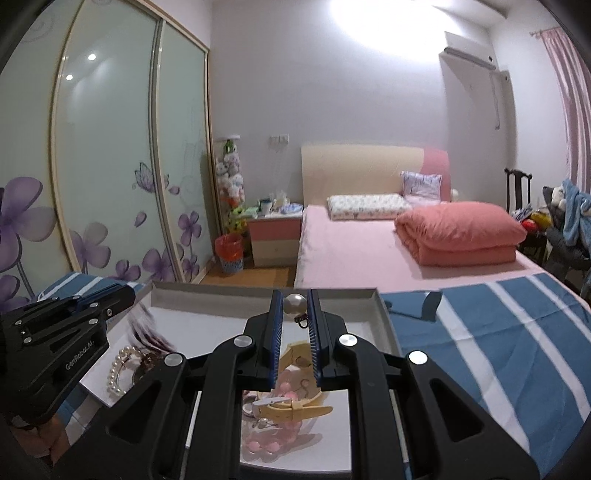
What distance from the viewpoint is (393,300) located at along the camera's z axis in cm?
28.4

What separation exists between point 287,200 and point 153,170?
3.886ft

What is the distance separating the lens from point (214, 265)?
6.811 feet

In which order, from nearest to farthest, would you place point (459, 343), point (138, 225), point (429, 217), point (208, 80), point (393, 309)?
point (459, 343) < point (393, 309) < point (429, 217) < point (138, 225) < point (208, 80)

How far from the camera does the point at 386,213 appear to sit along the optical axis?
159.1 centimetres

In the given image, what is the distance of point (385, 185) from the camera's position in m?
1.93

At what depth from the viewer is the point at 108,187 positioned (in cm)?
86.6

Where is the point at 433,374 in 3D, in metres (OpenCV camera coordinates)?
(0.044, 0.043, 0.053)

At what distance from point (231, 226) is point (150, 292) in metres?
1.78

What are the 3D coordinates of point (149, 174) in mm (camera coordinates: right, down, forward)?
(-942, -420, 1210)

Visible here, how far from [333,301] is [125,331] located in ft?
0.93

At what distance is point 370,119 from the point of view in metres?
1.82

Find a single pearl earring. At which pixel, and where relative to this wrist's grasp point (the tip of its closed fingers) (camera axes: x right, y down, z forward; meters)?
(294, 305), offset (-0.001, -0.001, -0.009)

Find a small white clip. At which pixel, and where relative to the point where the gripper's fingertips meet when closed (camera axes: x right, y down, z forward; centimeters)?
(272,401), offset (-1.7, 7.4, -0.4)

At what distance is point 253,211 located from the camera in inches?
77.64

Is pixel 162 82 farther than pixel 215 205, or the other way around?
pixel 215 205

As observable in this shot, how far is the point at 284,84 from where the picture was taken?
1.78 m

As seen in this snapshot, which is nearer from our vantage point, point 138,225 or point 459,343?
point 459,343

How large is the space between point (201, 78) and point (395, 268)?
2.27 m
